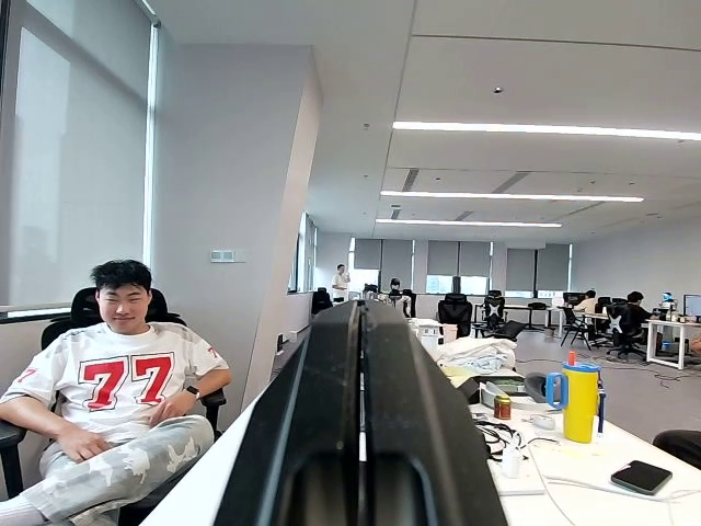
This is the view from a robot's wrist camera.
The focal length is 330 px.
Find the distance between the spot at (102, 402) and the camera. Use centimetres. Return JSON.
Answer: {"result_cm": 113.3}
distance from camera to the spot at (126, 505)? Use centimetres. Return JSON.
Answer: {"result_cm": 82.7}
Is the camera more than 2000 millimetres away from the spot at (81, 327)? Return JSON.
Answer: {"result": false}
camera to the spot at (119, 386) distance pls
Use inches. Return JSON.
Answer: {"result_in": 46.4}
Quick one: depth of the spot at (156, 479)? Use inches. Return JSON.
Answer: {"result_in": 32.8}
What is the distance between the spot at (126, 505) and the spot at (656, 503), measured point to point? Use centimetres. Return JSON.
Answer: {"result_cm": 118.8}
